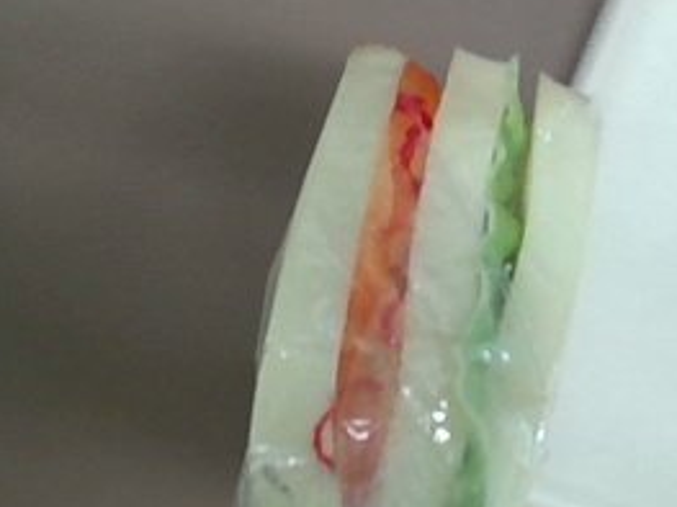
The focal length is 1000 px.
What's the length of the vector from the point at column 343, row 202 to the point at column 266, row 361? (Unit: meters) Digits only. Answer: 0.031
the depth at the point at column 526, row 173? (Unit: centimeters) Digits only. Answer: 18.3
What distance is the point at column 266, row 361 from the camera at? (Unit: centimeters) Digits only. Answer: 15.4
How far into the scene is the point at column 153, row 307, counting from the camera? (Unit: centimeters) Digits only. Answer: 37.1
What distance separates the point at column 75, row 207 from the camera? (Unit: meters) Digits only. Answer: 0.368
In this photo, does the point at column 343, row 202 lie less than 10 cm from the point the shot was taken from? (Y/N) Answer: N
